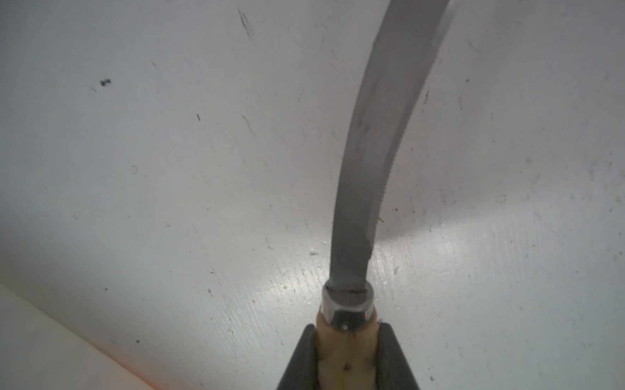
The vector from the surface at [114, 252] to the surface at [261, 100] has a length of 121 mm.
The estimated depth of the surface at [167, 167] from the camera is 124 mm.
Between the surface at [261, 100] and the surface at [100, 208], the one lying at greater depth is the surface at [100, 208].
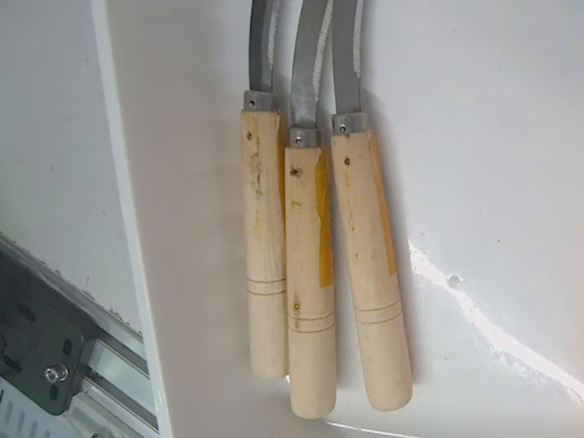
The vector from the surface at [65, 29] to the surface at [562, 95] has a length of 258 mm.
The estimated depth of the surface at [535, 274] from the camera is 229 mm.
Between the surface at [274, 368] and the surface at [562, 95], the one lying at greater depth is the surface at [274, 368].
